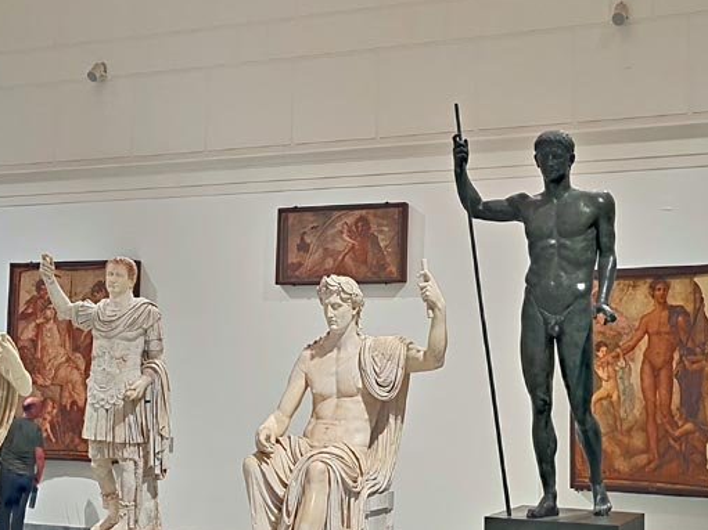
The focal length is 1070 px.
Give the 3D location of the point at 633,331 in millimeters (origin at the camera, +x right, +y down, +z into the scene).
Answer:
(2363, 562, 8932)

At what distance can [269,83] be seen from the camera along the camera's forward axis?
36.3ft

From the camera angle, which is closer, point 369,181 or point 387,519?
point 387,519

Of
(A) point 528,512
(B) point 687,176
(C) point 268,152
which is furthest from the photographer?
(C) point 268,152

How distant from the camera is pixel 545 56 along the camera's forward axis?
984cm

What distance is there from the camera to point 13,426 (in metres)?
9.77

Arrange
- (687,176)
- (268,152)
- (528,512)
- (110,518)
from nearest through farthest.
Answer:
(528,512) < (110,518) < (687,176) < (268,152)

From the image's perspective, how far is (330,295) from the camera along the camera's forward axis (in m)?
6.92

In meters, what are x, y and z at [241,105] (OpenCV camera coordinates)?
(-1.14, -1.63, 11.16)

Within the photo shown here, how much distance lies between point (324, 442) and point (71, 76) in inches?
273

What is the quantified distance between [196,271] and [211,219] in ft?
1.85

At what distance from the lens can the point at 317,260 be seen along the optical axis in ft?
34.1

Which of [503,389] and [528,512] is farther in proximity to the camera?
[503,389]

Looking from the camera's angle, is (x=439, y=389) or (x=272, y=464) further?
(x=439, y=389)

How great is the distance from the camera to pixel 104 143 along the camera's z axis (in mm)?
11819

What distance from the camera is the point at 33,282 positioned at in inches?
463

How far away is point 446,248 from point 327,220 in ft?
4.05

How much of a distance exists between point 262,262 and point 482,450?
2.94 metres

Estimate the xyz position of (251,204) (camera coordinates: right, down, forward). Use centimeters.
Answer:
(-103, -61, 1095)

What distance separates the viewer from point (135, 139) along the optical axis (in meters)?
11.7

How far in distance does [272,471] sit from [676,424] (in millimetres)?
3905

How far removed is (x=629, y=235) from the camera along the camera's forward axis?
365 inches

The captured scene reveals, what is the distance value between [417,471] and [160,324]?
3.25 m
